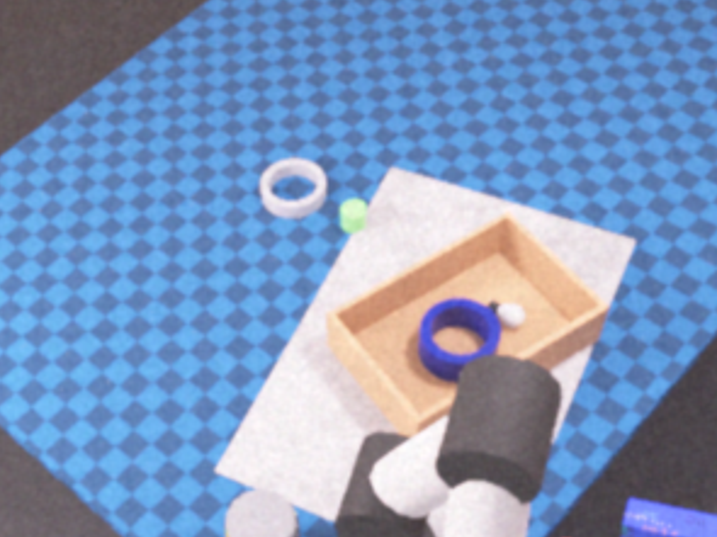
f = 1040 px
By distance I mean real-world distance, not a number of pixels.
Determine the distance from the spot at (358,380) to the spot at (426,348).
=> 0.10 meters
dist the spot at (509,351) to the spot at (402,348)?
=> 0.14 meters
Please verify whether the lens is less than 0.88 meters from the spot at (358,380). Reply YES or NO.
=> NO
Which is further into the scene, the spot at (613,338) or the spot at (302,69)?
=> the spot at (302,69)
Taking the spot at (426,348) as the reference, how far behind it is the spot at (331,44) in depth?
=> 0.45 meters
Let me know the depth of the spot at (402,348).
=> 1.40 meters
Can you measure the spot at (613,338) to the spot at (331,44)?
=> 0.71 meters
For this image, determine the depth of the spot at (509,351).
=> 1.40 meters
